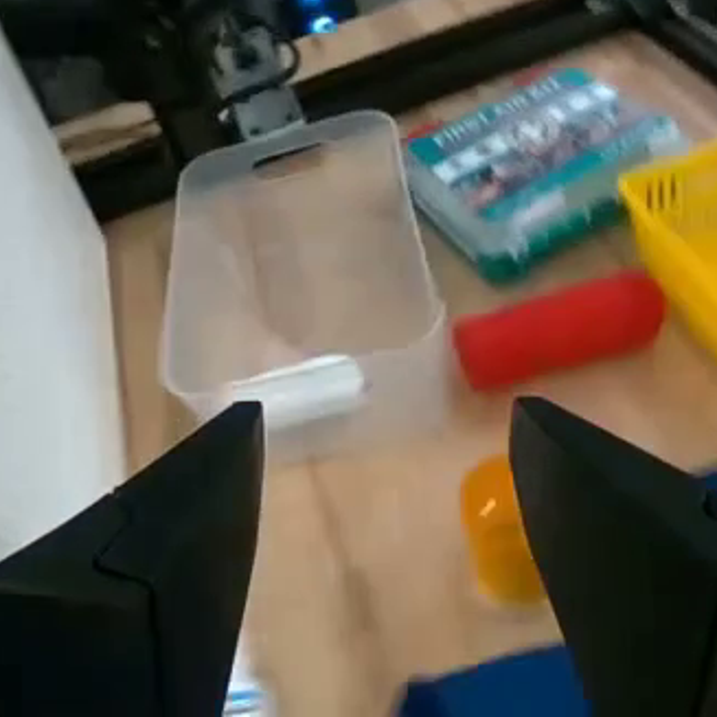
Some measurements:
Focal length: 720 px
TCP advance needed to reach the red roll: 24.3 cm
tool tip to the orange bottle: 19.9 cm
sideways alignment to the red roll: right by 12.2 cm
